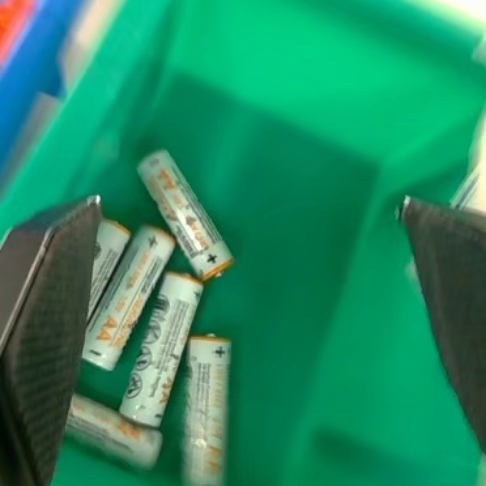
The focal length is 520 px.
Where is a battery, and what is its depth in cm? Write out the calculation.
Position in the image: (156, 367)
Edge pixels: (138, 423), (187, 274)
Size in pixels = √((187 - 138)² + (423 - 274)²) = 157 px
True size ≈ 5.4 cm
Distance from the camera = focal length × true size / size in pixels = 520 × 5.4 / 157 = 17.9 cm
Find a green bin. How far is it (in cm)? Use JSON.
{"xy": [268, 82], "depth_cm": 20.9}
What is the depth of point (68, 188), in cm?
13.0
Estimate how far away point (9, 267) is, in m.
0.068
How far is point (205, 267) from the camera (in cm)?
19.5
